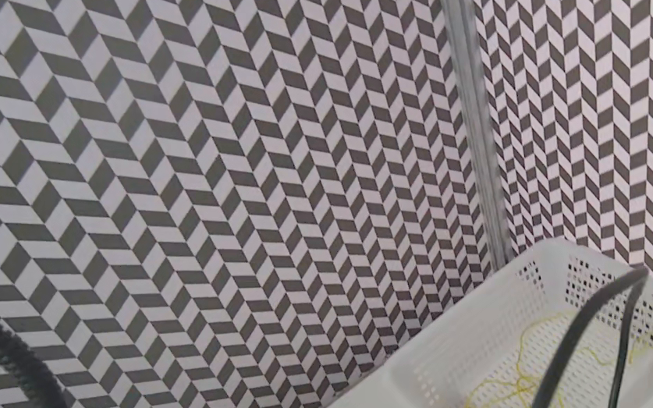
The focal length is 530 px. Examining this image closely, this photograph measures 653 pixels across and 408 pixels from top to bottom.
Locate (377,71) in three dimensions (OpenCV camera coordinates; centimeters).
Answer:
(7.6, -16.5, 72.1)

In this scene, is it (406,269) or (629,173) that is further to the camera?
(406,269)

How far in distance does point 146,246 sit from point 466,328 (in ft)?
1.345

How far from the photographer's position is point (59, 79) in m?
0.598

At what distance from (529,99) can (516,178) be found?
5.67 inches

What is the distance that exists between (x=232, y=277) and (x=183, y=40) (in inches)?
10.56

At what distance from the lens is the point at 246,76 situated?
662 millimetres

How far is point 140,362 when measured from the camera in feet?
2.333

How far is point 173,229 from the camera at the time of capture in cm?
68.0

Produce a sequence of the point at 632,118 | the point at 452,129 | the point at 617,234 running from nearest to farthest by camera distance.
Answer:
the point at 632,118
the point at 617,234
the point at 452,129

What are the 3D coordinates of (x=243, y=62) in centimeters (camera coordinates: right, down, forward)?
(-8.1, -14.7, 65.5)

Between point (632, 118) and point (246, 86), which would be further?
point (246, 86)

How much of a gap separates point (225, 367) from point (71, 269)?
0.220 meters

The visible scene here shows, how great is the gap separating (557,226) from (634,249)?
0.151 meters

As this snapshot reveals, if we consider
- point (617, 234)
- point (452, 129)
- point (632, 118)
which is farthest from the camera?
point (452, 129)

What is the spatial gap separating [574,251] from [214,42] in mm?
524

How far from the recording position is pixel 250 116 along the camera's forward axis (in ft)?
2.222

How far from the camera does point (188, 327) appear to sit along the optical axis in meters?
0.723

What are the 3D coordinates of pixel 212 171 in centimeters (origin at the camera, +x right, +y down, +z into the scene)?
(-12.0, -3.2, 67.8)

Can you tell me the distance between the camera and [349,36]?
0.694 metres

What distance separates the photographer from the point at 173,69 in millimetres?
631

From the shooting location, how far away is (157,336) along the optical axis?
2.331 feet

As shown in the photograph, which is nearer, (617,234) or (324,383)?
(617,234)
